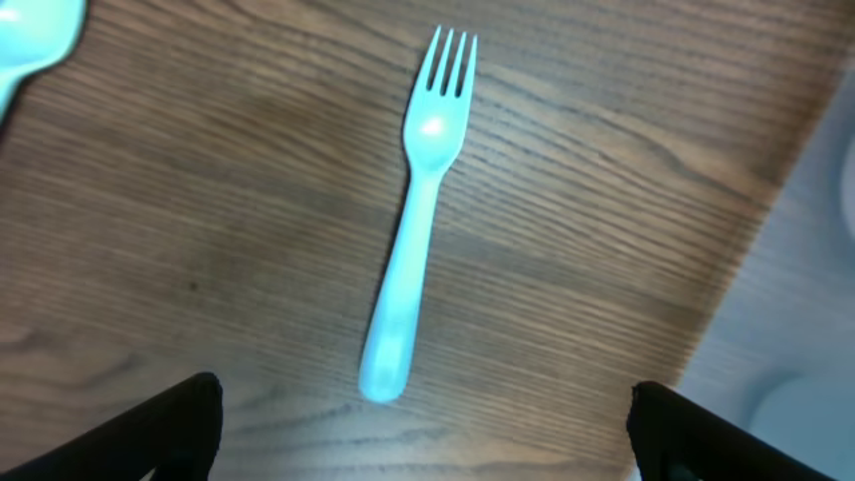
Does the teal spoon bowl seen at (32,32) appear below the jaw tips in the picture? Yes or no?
No
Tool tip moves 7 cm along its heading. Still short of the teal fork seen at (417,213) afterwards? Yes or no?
Yes
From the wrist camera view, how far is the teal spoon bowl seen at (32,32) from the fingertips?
19.0 cm
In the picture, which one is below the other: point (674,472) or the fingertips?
Point (674,472)
